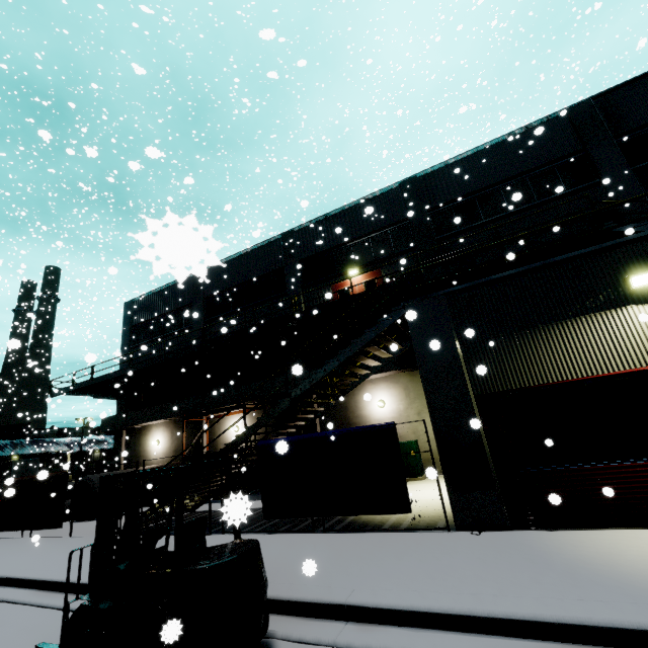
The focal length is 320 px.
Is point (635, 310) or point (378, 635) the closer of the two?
point (378, 635)

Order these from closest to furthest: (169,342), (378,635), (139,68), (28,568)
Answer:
(378,635), (139,68), (28,568), (169,342)

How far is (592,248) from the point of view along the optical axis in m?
6.55

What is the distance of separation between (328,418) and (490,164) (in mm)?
15393

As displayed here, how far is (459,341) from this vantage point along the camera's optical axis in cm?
753

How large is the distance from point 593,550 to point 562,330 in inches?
152

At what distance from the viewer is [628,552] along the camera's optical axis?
444 centimetres

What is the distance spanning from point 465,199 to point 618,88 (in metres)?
7.57

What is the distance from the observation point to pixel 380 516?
862 centimetres

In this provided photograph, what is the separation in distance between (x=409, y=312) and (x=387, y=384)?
38.9ft

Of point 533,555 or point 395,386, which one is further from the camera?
point 395,386

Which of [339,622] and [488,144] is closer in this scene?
[339,622]

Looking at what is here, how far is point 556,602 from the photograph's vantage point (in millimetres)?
3465

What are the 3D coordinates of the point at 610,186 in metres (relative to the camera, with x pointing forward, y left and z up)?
(13.62, -12.02, 5.77)

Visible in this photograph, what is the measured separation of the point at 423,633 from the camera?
3.65 meters

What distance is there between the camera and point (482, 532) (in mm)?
5875

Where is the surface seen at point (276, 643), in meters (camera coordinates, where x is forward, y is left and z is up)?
(3.98, 0.58, -3.92)

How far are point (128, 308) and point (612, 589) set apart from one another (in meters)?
30.9

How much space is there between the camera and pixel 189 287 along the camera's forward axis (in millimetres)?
24516

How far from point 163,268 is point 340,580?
582 cm

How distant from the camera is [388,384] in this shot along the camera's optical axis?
52.6 ft

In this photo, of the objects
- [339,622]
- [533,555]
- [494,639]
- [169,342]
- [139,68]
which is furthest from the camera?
[169,342]

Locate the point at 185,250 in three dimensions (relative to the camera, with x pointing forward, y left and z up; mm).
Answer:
(570, 243, 129)
